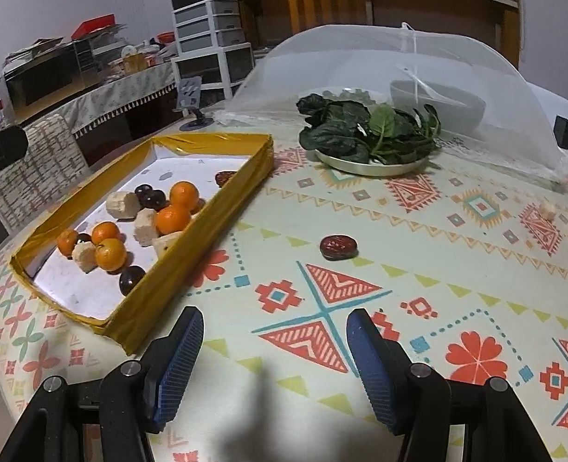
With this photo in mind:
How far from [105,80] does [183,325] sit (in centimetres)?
163.4

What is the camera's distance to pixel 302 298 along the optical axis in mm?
215

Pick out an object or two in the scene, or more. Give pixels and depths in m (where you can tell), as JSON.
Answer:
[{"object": "mesh food cover", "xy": [371, 53]}, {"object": "lone red fruit", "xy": [338, 246], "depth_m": 0.234}]

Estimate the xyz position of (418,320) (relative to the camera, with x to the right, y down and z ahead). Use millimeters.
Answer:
(100, 66, 187)

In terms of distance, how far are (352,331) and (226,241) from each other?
0.614ft

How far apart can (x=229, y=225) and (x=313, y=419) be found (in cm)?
20.6

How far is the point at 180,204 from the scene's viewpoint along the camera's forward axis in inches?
11.63

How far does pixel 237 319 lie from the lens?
204 mm

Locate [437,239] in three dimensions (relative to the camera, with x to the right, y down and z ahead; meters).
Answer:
(0.149, 0.008, 0.249)

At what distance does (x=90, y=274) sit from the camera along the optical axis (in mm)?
247

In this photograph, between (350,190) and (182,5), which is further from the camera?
(182,5)

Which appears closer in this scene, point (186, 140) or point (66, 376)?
point (66, 376)

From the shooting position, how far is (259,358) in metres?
0.18

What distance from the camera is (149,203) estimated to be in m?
0.31

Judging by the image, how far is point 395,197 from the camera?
30.8cm

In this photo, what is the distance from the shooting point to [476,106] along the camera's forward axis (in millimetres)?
350

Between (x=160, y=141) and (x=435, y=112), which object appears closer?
(x=435, y=112)

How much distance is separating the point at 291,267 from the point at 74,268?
0.24 m
